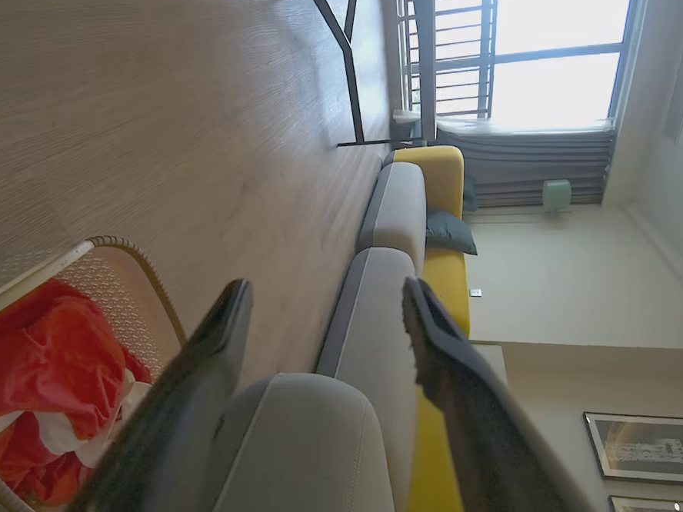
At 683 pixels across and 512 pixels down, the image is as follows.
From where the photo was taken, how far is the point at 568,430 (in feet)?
6.953

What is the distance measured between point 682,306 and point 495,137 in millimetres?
1909

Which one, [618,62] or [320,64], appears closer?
[320,64]

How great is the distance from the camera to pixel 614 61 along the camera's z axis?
3.036 metres

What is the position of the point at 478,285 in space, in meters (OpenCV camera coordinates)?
(1.018, 0.219, 2.814)

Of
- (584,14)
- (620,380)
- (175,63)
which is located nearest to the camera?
(175,63)

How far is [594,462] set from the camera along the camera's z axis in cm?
196.1

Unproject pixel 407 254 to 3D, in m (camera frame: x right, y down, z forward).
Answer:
(0.318, -0.007, 1.840)

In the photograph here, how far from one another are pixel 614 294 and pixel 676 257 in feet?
2.184

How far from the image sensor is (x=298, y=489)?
0.618 meters

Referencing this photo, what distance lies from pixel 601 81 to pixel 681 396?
254.0 centimetres

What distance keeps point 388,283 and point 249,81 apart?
1020 mm

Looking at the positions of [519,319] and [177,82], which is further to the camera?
[519,319]

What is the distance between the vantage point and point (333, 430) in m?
0.699

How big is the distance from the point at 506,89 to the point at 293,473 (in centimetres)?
365.2

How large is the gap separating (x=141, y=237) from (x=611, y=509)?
2.363 m

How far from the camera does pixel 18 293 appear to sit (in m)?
0.284

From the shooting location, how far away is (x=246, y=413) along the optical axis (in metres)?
0.751

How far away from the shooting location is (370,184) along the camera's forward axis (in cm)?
244.0

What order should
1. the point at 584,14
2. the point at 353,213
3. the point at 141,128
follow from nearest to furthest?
1. the point at 141,128
2. the point at 353,213
3. the point at 584,14

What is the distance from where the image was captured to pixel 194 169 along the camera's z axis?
74.7cm

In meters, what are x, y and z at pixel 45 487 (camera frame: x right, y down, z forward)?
(-0.303, 0.238, 0.377)

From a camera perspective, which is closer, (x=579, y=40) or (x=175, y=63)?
(x=175, y=63)
